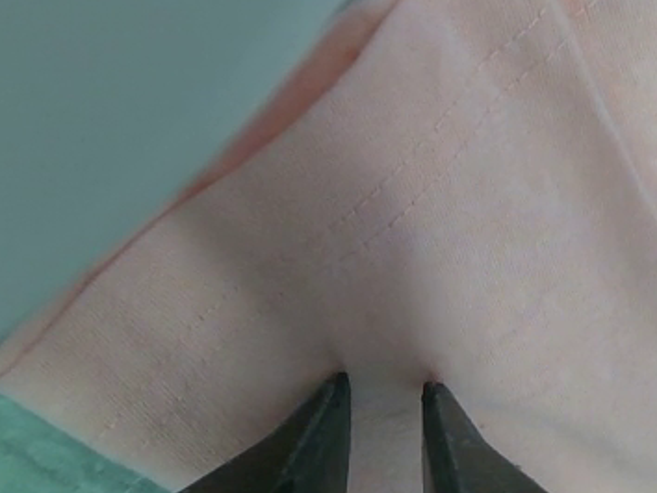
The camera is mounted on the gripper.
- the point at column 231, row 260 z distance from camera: 5.4 inches
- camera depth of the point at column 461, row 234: 5.6 inches
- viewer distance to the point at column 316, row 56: 5.0 inches
